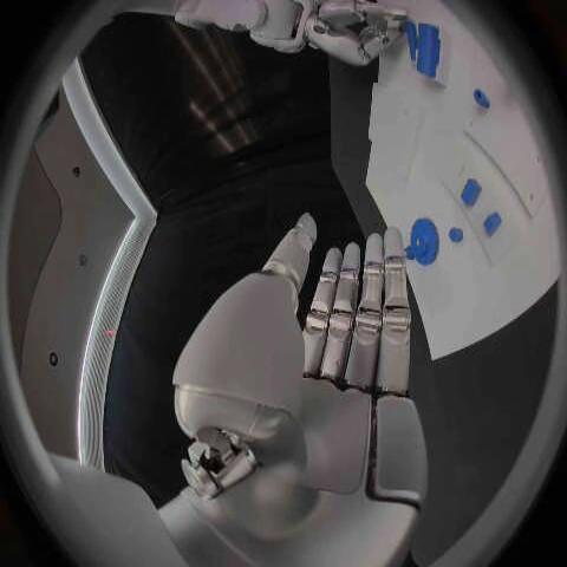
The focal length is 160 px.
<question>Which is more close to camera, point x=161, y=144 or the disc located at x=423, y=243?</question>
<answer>the disc located at x=423, y=243</answer>
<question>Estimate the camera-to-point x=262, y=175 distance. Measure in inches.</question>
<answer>around 47.8 inches</answer>
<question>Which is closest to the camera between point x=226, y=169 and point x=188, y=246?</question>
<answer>point x=188, y=246</answer>
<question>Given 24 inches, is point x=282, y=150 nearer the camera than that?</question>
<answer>no</answer>
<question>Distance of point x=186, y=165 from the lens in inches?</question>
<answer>around 45.9 inches</answer>
